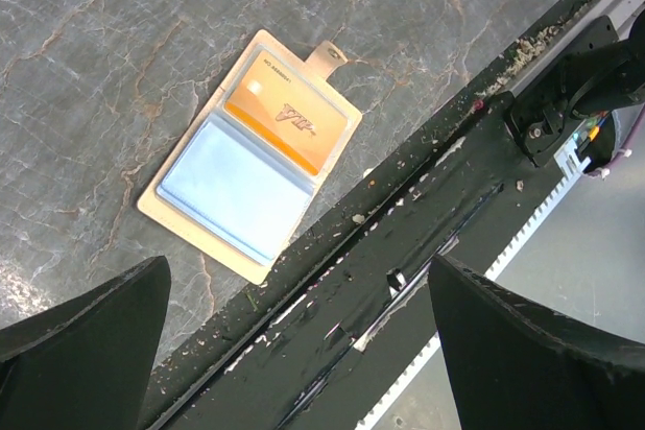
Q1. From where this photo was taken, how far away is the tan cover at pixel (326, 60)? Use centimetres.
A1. 34.3

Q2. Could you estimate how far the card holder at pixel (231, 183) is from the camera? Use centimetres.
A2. 31.1

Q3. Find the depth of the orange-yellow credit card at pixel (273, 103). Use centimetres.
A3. 32.6

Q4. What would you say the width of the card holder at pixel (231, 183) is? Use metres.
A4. 0.093

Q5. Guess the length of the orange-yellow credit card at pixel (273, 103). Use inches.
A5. 3.3

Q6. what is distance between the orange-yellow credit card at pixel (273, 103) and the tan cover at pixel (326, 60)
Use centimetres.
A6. 5.6

